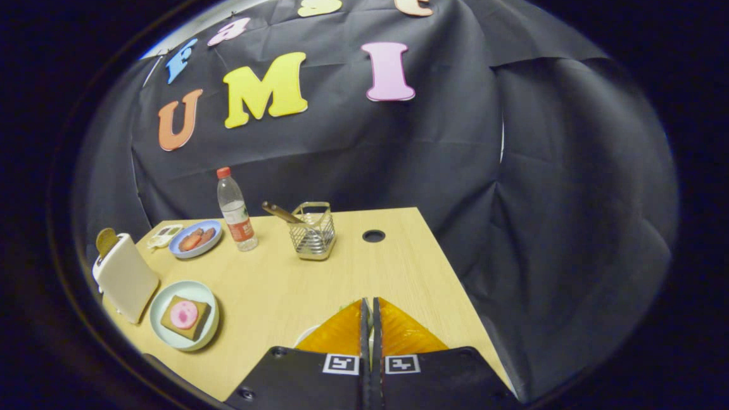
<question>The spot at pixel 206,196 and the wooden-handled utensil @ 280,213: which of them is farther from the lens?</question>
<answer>The spot at pixel 206,196.</answer>
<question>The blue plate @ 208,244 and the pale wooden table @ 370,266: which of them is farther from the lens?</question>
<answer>The blue plate.</answer>
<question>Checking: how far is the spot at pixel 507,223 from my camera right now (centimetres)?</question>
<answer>62.9 centimetres.</answer>
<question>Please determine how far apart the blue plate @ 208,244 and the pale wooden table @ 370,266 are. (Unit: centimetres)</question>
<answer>45.6 centimetres.</answer>
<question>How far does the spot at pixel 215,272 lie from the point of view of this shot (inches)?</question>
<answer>14.4 inches.</answer>
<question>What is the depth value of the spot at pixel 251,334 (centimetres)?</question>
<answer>21.7 centimetres.</answer>
